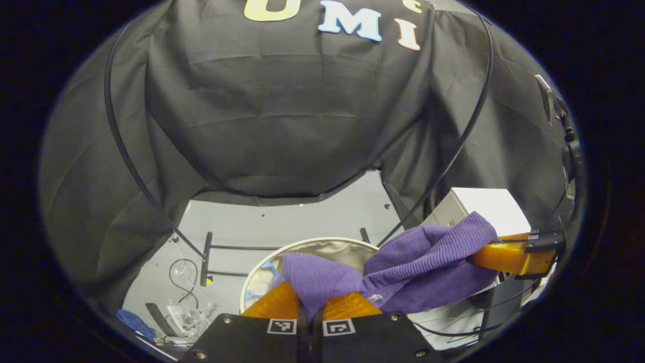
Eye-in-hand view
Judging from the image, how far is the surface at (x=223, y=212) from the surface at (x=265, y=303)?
914 millimetres

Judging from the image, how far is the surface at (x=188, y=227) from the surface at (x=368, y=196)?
1081 millimetres

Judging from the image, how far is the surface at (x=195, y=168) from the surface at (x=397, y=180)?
1303 millimetres

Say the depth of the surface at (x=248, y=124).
780 millimetres

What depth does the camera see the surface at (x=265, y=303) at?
83 millimetres

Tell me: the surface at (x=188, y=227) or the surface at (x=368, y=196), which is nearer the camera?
the surface at (x=188, y=227)

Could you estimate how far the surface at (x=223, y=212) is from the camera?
849 millimetres

